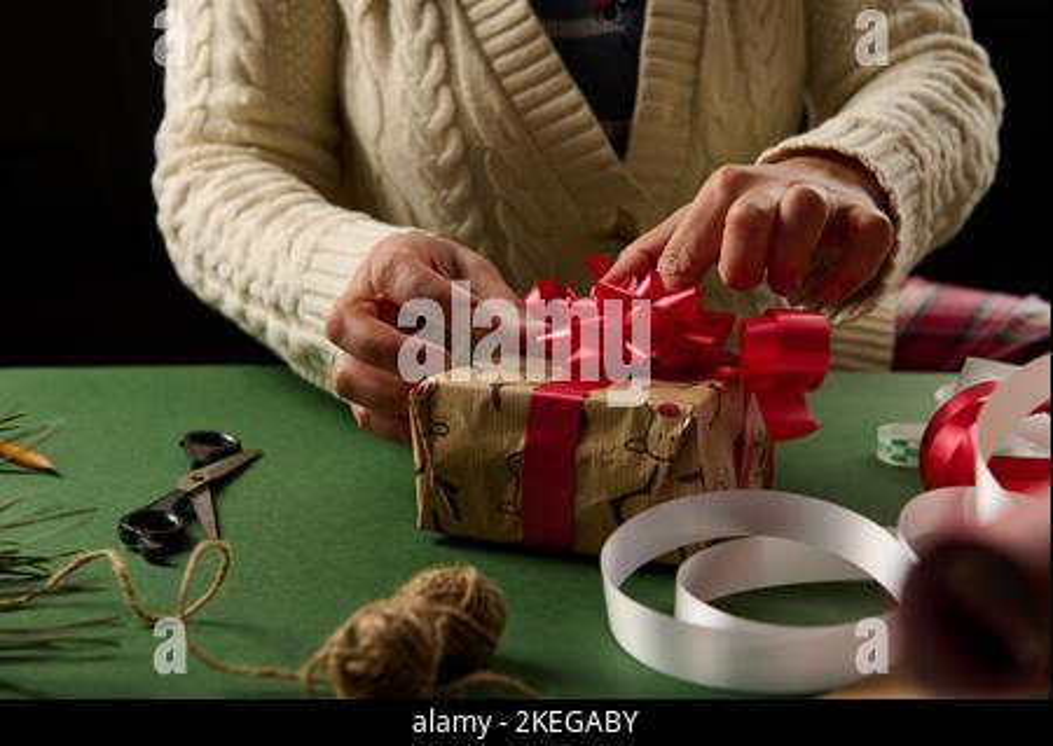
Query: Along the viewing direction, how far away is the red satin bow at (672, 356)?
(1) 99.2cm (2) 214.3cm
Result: 1
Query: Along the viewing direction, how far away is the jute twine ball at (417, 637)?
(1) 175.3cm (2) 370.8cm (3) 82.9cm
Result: 3
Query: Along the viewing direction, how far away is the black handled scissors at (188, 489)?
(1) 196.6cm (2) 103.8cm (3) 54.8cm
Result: 2
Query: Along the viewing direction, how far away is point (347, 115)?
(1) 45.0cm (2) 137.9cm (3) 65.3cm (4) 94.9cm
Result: 2
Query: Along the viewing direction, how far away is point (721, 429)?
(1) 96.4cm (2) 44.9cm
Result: 1
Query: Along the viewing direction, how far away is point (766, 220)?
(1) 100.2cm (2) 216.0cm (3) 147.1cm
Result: 1
